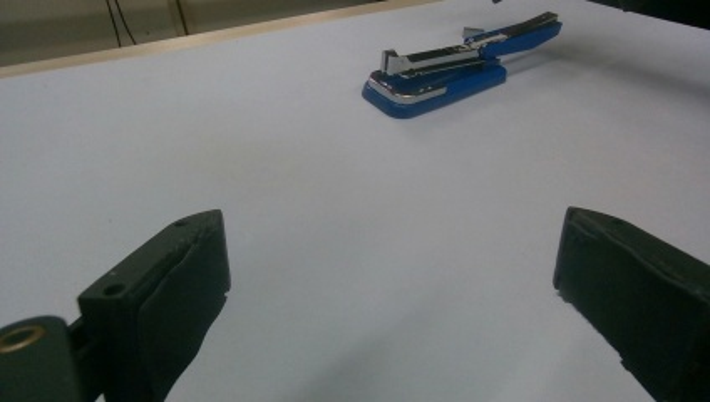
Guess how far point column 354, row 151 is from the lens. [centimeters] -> ~24.9 cm.
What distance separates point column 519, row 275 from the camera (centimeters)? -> ~17.9 cm.
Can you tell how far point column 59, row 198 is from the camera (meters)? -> ~0.209 m.
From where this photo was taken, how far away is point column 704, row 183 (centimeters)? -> ~23.7 cm.
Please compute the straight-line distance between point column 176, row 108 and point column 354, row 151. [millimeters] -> ~149 mm.
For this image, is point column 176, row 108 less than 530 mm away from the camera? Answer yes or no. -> Yes.
